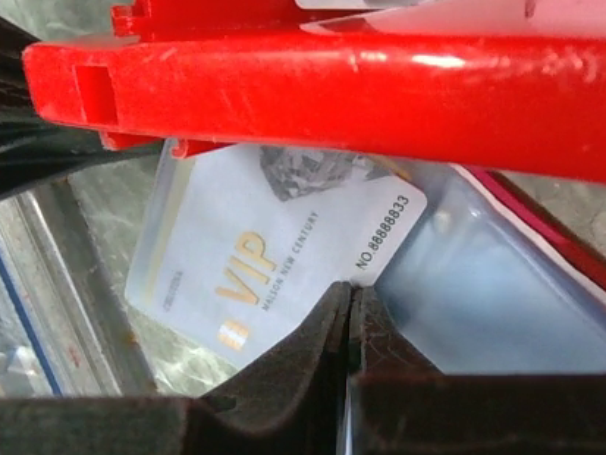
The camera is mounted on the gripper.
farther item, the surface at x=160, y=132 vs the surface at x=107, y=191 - The surface at x=107, y=191.
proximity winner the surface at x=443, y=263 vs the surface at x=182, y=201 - The surface at x=443, y=263.
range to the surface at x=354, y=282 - 145 millimeters.
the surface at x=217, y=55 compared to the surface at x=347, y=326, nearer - The surface at x=217, y=55.
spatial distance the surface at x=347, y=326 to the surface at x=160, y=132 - 63 millimeters.
